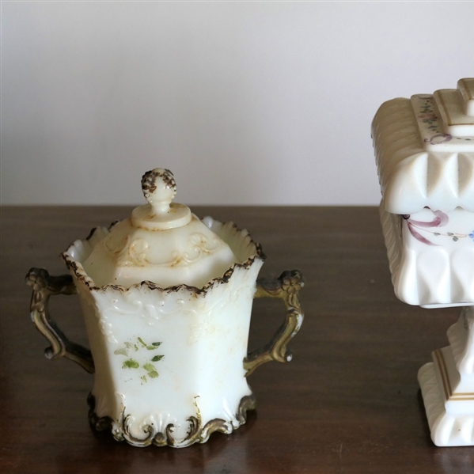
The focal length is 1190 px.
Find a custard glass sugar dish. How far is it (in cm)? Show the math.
Position in the image: (166, 320)
Endpoints: (142, 178), (190, 444)
Apparent size = √((190 - 142)² + (444 - 178)²) = 270 px
Physical size ≈ 15.0 cm
Distance = focal length · physical size / apparent size = 1190 · 15.0 / 270 = 66.1 cm
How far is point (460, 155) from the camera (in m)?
0.608
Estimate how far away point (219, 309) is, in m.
0.654
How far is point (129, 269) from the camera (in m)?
0.645
